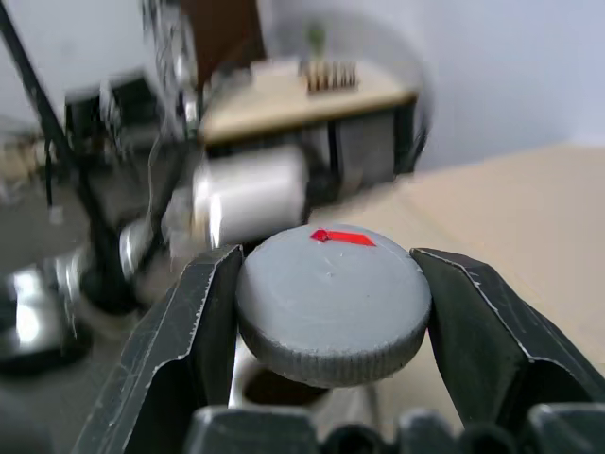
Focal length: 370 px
> For the surface at (216, 209) and the surface at (306, 284), which is farther from the camera?
the surface at (216, 209)
> Say the depth of the grey lid seen at (332, 298). [cm]
8.6 centimetres
> From the camera, how far is the surface at (216, 194)? [cm]
14.5 centimetres
> 10 centimetres — is the surface at (296, 304) closer than that to the camera? Reply YES or NO.
YES
> Give me the direct distance from the surface at (390, 337) to the surface at (309, 342). [cm]
1.7 centimetres
> 4.2 centimetres — is the surface at (309, 342) closer than that to the camera? Reply YES or NO.
NO
